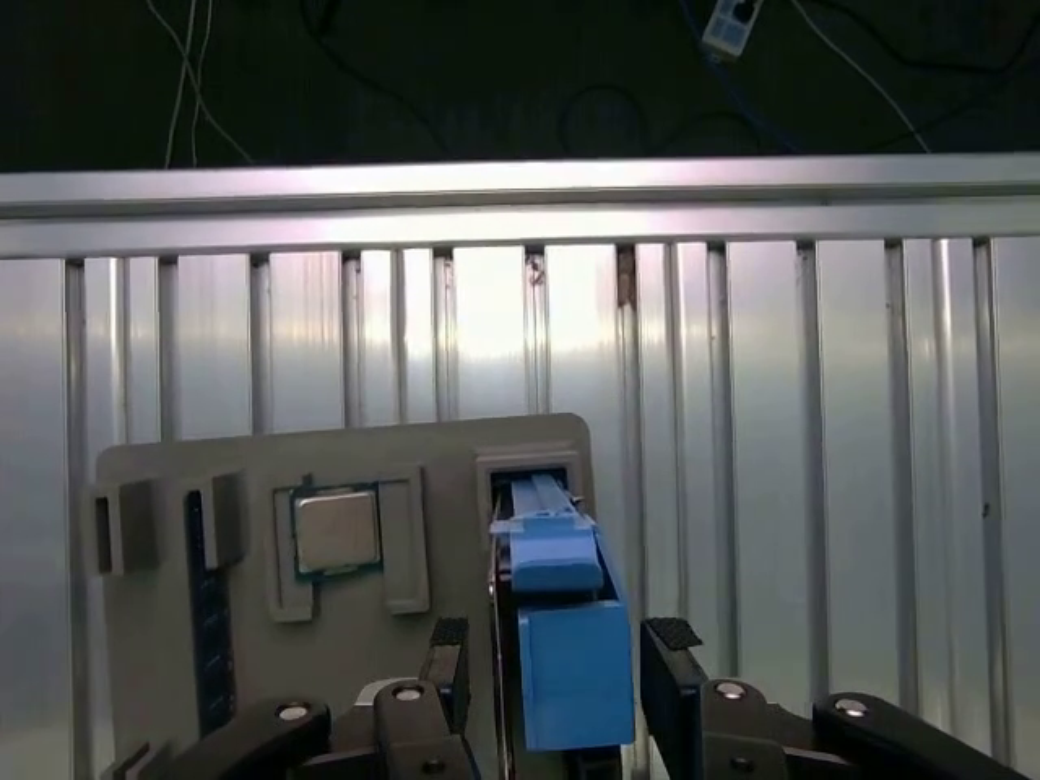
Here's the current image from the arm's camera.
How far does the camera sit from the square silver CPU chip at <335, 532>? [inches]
Approximately 10.2 in
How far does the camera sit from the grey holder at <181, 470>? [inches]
Approximately 10.5 in
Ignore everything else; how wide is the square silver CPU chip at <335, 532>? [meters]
Approximately 0.032 m
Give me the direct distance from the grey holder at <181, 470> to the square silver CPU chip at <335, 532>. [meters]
Approximately 0.071 m
